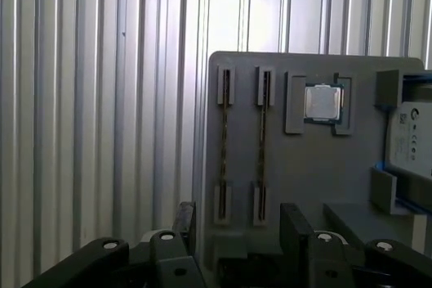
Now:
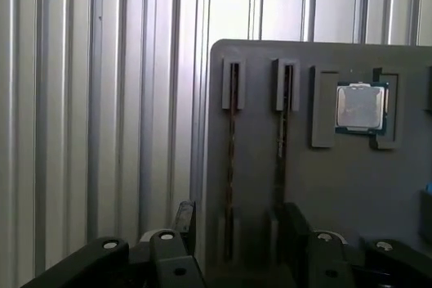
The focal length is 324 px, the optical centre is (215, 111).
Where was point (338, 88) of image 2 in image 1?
[306, 88]
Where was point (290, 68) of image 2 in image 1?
[268, 73]
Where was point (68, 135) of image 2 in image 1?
[98, 124]
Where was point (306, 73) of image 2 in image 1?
[282, 76]
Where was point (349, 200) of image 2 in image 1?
[315, 174]
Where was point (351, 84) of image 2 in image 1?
[316, 85]
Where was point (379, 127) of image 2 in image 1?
[337, 118]
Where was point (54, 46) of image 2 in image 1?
[88, 55]
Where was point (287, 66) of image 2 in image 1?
[265, 72]
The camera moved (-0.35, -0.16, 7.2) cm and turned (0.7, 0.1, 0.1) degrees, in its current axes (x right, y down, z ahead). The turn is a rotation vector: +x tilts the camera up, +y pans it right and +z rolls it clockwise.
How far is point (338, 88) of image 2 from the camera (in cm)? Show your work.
Same point in image 1: (306, 88)
Lens distortion: small
Without the rotation = (306, 88) rotated by (-0.7, -0.1, -0.1) degrees = (305, 92)
Shift in x = 305 - 338 = -33 px
Pixels from centre = 305 - 215 = 90 px
Depth = (focal length · move right - pixels from centre · move ahead) / shift = (324 · (-0.35) - 90 · 7.2) / (-33) = (-113.4 - 648) / (-33) = -761.4 / (-33) = 23.1 cm
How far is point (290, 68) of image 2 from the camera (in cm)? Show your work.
Same point in image 1: (268, 73)
Lens distortion: small
Without the rotation = (268, 73) rotated by (-0.7, -0.1, -0.1) degrees = (267, 77)
Shift in x = 267 - 290 = -23 px
Pixels from centre = 267 - 215 = 52 px
Depth = (focal length · move right - pixels from centre · move ahead) / shift = (324 · (-0.35) - 52 · 7.2) / (-23) = (-113.4 - 374.4) / (-23) = -487.8 / (-23) = 21.2 cm
